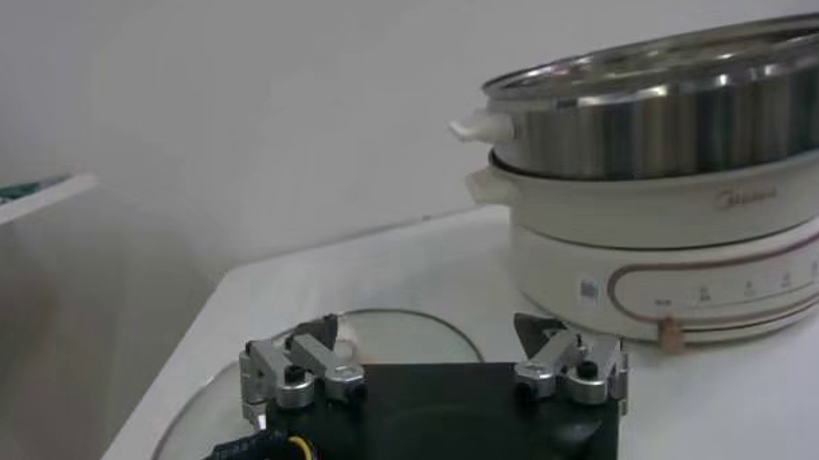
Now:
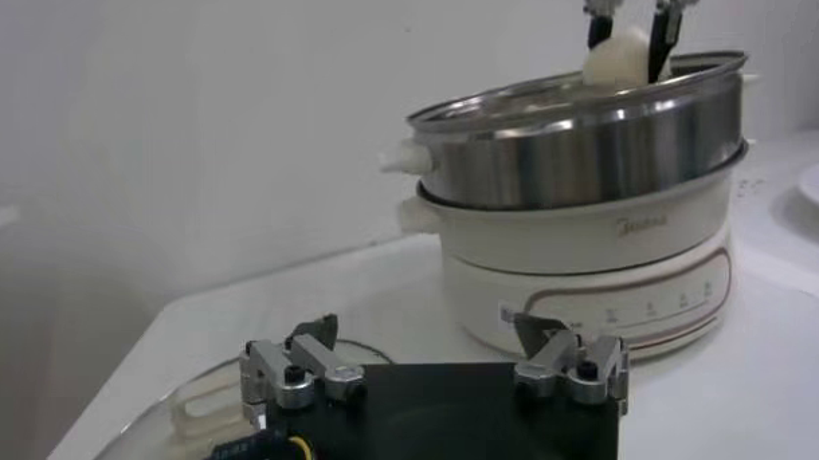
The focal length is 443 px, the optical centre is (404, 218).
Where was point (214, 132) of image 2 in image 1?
[275, 102]
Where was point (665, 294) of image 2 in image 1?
[766, 272]
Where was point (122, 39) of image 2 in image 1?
[189, 9]
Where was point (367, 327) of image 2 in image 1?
[429, 300]
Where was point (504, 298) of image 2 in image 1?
[585, 273]
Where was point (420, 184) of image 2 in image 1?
[493, 154]
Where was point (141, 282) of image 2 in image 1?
[203, 249]
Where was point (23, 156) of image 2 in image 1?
[97, 125]
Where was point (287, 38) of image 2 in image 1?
[349, 6]
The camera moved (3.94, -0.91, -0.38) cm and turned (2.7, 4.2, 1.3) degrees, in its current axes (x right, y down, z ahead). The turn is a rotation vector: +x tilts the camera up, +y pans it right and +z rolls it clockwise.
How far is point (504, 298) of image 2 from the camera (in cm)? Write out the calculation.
Same point in image 1: (585, 273)
Lens distortion: small
With the camera's turn undone = (585, 273) rotated by (-2.7, -4.2, -1.3) degrees = (551, 289)
Parallax in x = 551 - 504 = 47 px
Pixels from centre = 551 - 404 = 147 px
Depth = (focal length * move right - pixels from centre * move ahead) / parallax = (443 * 3.94 - 147 * (-0.38)) / 47 = (1745.42 - (-55.86)) / 47 = 1801.28 / 47 = 38.3 cm
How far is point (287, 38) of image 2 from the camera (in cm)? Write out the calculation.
Same point in image 1: (349, 6)
Lens distortion: small
With the camera's turn undone = (349, 6) rotated by (-2.7, -4.2, -1.3) degrees = (313, 30)
Parallax in x = 313 - 287 = 26 px
Pixels from centre = 313 - 404 = -91 px
Depth = (focal length * move right - pixels from centre * move ahead) / parallax = (443 * 3.94 - (-91) * (-0.38)) / 26 = (1745.42 - 34.58) / 26 = 1710.84 / 26 = 65.8 cm
